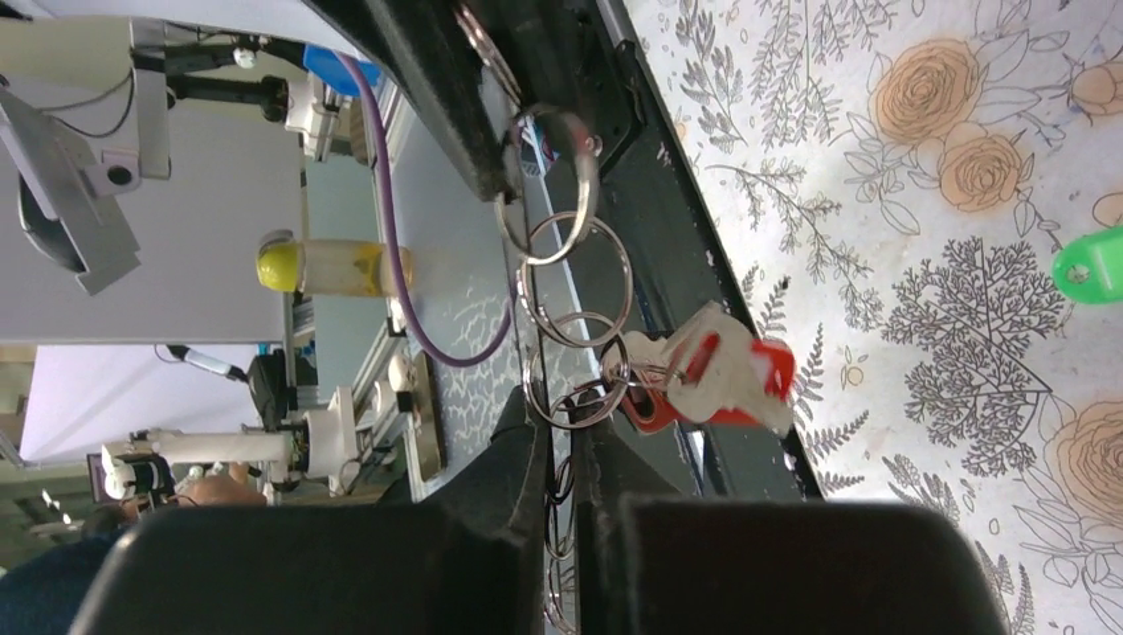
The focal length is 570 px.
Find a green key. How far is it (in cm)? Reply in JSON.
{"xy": [1089, 258], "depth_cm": 17.8}
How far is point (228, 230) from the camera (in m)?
2.387
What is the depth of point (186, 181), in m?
2.351
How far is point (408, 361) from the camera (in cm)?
74.8
